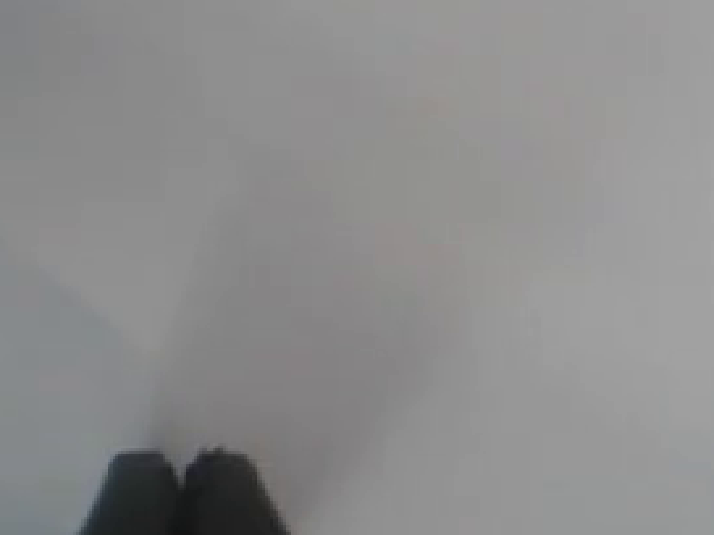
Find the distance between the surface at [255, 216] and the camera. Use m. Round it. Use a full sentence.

Measured from the camera, the surface at [255, 216] is 0.14 meters away.

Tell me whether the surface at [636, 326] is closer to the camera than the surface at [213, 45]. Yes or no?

no

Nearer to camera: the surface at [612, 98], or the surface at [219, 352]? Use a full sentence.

Between the surface at [612, 98] and the surface at [219, 352], the lens is nearest to the surface at [219, 352].

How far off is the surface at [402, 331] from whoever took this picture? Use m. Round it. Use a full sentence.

The surface at [402, 331] appears at a camera distance of 0.14 meters.

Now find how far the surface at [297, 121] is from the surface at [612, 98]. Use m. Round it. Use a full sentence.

In the real scene, the surface at [612, 98] and the surface at [297, 121] are separated by 0.04 meters, point to point.

